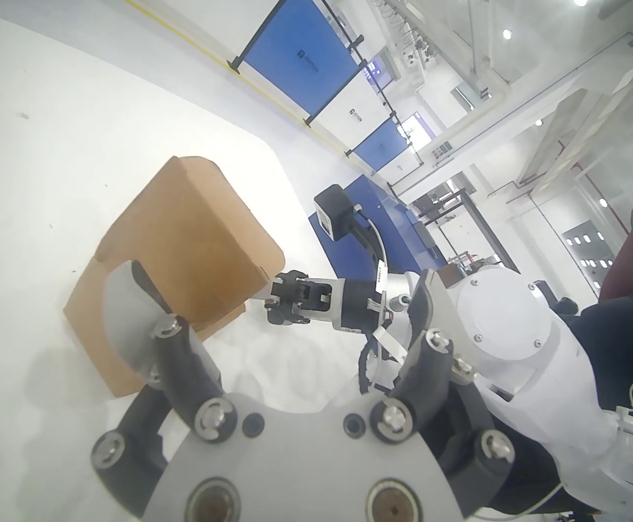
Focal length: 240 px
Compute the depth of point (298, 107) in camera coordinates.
The camera is 338.7 centimetres from point (298, 107).
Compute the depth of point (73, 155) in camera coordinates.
The camera is 23.3 centimetres from point (73, 155).
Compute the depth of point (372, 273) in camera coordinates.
The camera is 57.4 centimetres from point (372, 273).
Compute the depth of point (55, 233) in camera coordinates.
The camera is 19.0 centimetres from point (55, 233).
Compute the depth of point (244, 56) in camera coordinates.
The camera is 254.9 centimetres from point (244, 56).
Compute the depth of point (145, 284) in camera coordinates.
The camera is 8.7 centimetres from point (145, 284).
